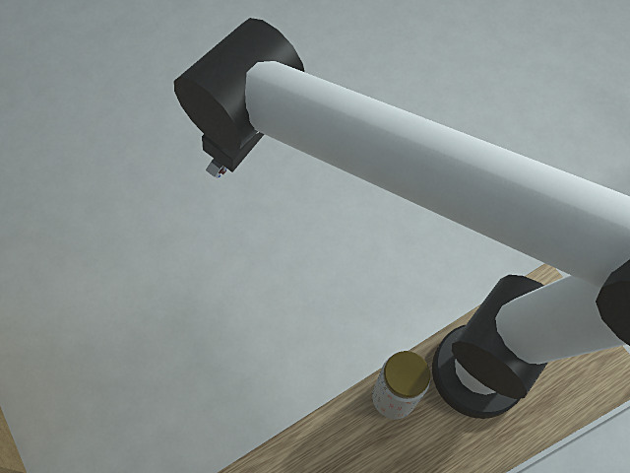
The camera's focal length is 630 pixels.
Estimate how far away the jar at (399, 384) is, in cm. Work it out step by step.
Physical size ≈ 6.4 cm
Endpoints: (378, 373), (423, 396)
Apparent size = √((423 − 378)² + (396 − 373)²) = 51 px
Distance = focal length × physical size ÷ apparent size = 630 × 6.4 ÷ 51 = 79.1 cm
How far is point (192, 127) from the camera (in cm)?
212.8
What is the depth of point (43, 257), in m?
1.910
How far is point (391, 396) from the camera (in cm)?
83.4
